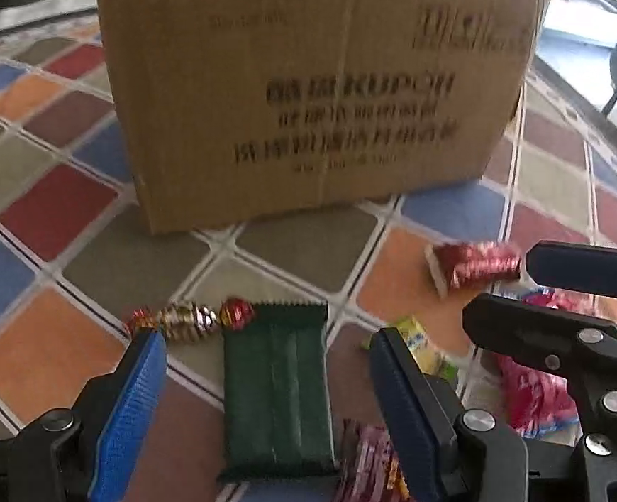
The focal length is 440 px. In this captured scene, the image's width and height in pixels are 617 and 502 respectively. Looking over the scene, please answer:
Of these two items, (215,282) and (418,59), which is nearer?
(418,59)

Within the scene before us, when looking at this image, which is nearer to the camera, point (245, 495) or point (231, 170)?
point (245, 495)

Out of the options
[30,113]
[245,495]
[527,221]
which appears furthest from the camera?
[30,113]

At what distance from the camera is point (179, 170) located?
204mm

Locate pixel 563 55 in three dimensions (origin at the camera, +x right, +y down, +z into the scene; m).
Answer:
(1.714, -1.238, 2.303)

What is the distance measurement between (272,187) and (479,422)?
0.179m

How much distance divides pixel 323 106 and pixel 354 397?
13.8cm

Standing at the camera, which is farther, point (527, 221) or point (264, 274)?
point (527, 221)

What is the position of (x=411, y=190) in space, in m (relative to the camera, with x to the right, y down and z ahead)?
(0.067, -0.038, 0.277)

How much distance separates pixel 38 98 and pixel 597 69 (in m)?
3.141

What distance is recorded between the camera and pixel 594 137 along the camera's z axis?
14.41 inches

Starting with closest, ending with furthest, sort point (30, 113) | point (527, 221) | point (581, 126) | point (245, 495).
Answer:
point (245, 495) < point (527, 221) < point (30, 113) < point (581, 126)

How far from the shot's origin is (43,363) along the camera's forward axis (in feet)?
0.611

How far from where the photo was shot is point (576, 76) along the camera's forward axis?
6.977 ft

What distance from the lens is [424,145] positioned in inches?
9.61

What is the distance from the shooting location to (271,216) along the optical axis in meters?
0.260

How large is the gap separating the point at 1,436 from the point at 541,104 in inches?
20.20

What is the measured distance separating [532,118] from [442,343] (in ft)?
0.886

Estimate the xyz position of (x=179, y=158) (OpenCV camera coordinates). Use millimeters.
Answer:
(-61, -44, 198)

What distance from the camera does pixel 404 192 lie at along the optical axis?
0.276 m

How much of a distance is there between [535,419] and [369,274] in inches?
4.80

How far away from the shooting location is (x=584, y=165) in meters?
0.334

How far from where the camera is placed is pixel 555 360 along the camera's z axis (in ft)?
0.343
